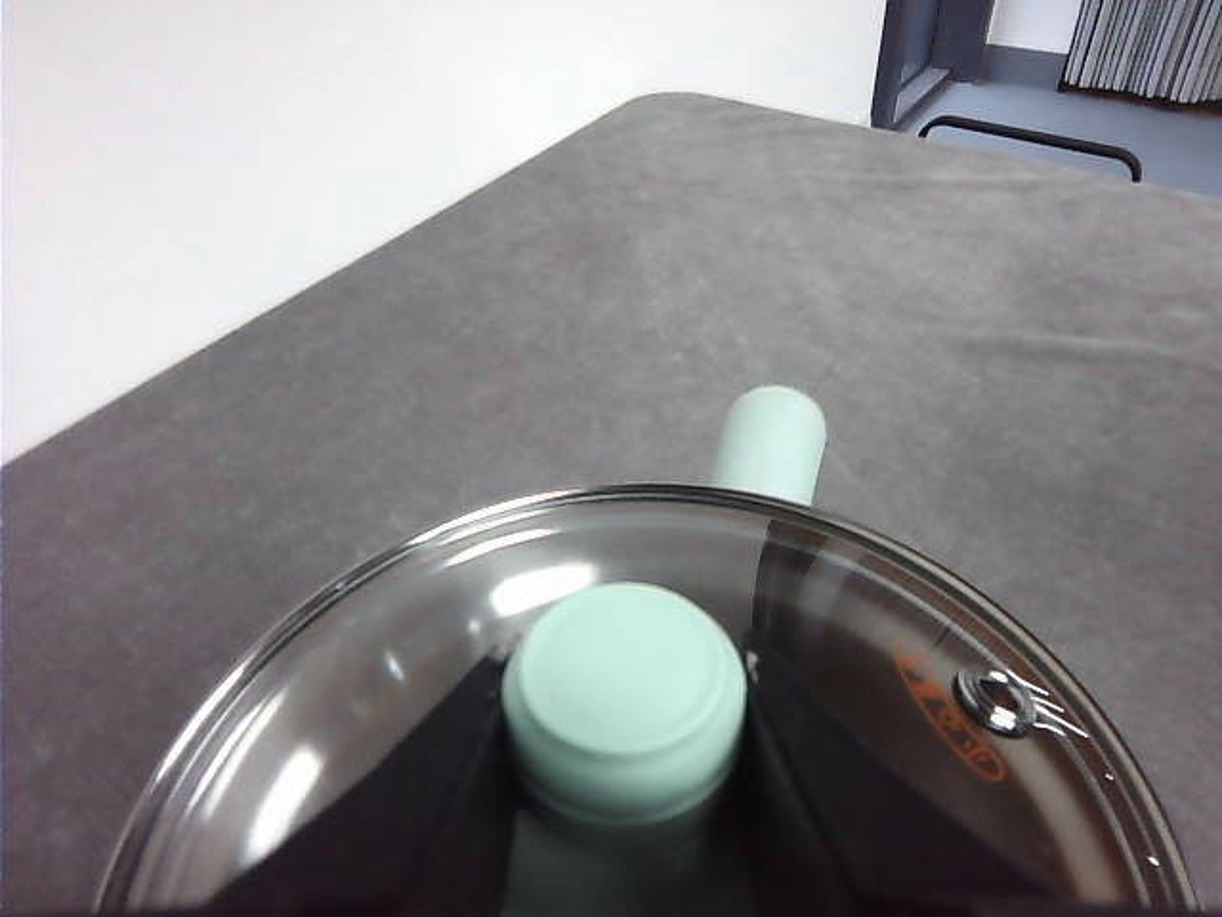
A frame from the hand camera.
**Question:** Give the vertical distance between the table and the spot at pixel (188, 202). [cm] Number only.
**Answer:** 8.0

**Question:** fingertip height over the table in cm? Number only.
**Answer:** 18.3

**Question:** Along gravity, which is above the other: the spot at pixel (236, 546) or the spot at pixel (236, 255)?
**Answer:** spot at pixel (236, 255)

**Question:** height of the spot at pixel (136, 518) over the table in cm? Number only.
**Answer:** 0.0

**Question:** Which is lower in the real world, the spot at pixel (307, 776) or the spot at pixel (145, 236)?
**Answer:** spot at pixel (145, 236)

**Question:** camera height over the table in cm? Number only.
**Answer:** 28.7

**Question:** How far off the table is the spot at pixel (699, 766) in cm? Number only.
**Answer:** 19.4

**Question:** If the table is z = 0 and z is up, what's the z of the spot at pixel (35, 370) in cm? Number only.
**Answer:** 3.5

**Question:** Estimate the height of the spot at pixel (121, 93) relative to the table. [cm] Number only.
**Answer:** 14.2

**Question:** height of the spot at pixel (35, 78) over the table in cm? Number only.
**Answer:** 16.0

